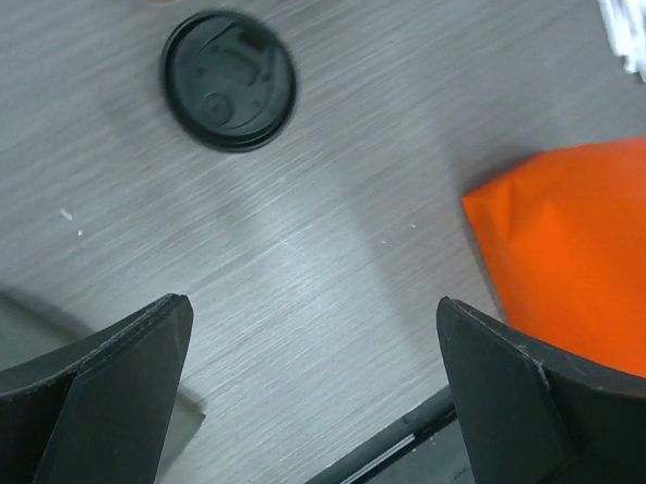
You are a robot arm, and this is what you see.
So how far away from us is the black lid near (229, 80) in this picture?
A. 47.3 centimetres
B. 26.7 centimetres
B. 26.7 centimetres
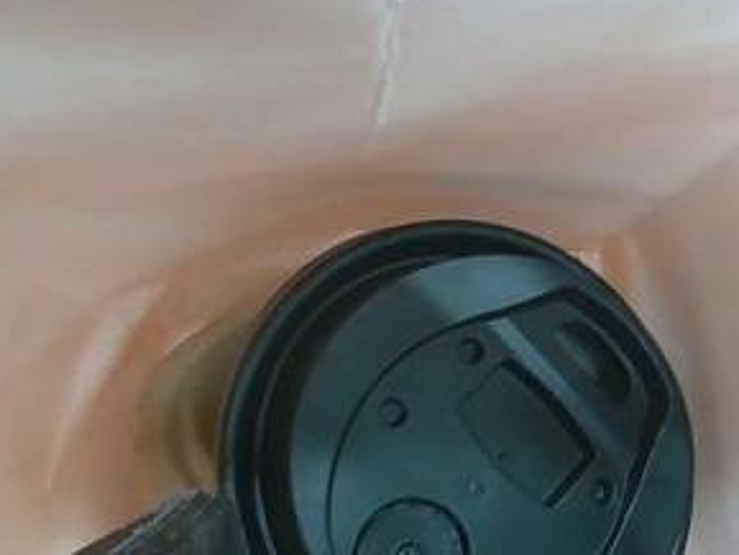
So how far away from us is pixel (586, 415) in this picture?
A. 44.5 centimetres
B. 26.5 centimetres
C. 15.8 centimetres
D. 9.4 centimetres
C. 15.8 centimetres
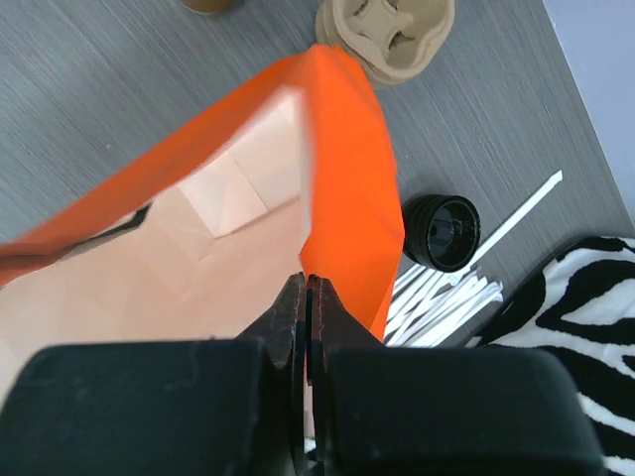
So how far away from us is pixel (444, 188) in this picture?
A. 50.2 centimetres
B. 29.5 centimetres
A. 50.2 centimetres
